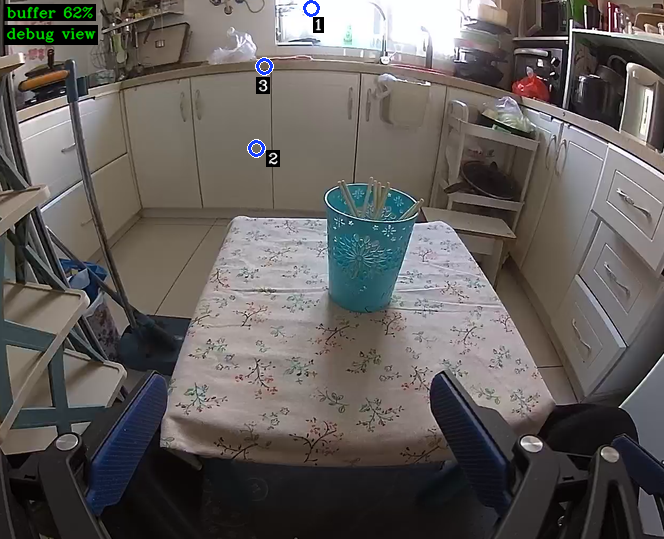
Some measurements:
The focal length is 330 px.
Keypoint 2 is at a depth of 1.4 m.
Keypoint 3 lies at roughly 1.2 m from the camera.
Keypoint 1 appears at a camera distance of 1.4 m.
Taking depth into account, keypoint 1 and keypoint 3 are 0.7 m apart.
